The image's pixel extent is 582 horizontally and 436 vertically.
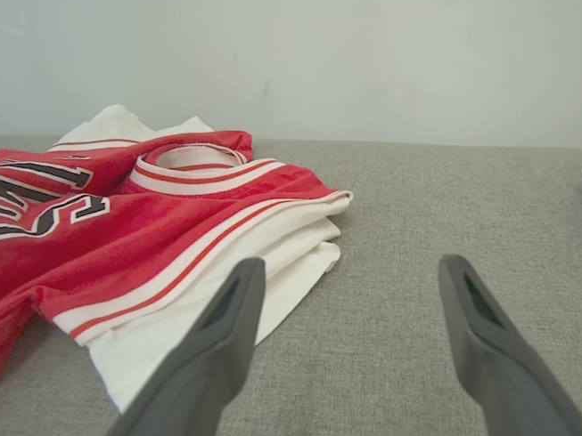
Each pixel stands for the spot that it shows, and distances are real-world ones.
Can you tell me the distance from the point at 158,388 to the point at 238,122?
1.748 ft

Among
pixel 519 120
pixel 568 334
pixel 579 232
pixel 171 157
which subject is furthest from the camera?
pixel 519 120

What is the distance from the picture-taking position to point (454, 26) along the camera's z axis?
1.489 ft

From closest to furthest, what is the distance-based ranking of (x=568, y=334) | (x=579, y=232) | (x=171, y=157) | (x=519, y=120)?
(x=568, y=334) < (x=579, y=232) < (x=171, y=157) < (x=519, y=120)

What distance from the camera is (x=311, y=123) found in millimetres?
563

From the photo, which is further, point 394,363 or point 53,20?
point 53,20

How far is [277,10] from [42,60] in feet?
1.04

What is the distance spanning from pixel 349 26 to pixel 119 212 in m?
0.35

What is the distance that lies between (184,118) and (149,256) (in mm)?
398

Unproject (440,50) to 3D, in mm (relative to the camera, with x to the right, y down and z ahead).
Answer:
(166, -188, 472)

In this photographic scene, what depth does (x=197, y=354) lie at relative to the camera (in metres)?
0.09

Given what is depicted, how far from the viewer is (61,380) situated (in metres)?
0.20

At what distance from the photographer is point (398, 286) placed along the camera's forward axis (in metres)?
0.23

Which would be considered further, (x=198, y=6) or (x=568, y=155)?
(x=198, y=6)

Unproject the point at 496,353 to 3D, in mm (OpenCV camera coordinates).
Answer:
(37, 25, 74)

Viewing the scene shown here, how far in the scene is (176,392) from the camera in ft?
0.26

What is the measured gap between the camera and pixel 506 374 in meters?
0.07

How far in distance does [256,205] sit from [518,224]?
0.16m

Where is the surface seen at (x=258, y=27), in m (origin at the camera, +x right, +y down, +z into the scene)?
(-0.036, -0.217, 0.511)

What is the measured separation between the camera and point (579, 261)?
0.23 meters

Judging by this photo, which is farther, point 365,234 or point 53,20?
point 53,20

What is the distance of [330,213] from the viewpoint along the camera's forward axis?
0.850 ft

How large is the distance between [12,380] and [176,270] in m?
0.08
